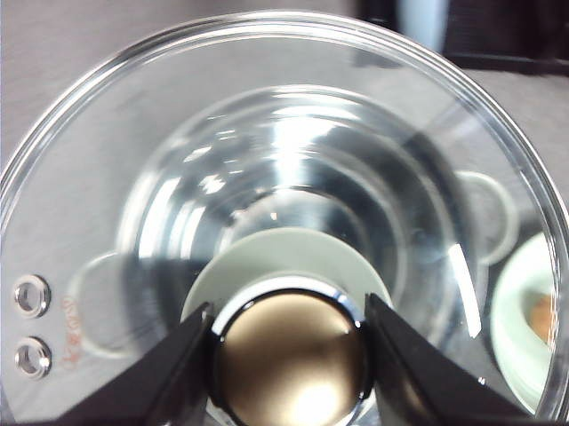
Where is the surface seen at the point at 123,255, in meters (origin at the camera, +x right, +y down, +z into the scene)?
(-0.117, 0.029, 0.273)

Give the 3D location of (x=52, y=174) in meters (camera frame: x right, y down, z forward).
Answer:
(-0.241, -0.038, 0.403)

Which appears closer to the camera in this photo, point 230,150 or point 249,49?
point 230,150

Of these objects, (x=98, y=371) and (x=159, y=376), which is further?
(x=98, y=371)

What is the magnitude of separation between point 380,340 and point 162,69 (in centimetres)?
41.0

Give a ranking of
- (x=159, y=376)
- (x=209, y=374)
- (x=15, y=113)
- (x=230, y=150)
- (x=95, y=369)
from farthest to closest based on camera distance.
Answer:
(x=15, y=113)
(x=95, y=369)
(x=230, y=150)
(x=209, y=374)
(x=159, y=376)

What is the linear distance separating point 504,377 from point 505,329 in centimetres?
4.5

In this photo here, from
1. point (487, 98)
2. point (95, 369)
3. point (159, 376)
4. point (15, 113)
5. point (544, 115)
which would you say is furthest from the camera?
point (544, 115)

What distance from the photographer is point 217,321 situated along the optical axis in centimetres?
9.7

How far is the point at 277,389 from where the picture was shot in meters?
0.09

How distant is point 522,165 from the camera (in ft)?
0.57

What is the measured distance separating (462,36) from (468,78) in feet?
1.06

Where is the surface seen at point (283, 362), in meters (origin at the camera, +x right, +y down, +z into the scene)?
(-0.003, 0.034, 0.092)

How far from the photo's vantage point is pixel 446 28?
1.442 feet

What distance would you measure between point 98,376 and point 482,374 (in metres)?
0.37

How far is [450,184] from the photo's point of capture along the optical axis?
272mm

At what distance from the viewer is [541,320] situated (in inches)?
15.78

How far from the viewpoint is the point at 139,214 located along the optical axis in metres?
0.27

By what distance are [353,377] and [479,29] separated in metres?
0.47

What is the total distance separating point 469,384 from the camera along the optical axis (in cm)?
7.1

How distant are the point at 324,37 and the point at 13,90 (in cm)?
38.3

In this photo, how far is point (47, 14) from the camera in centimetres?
42.5

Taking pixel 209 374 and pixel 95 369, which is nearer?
pixel 209 374
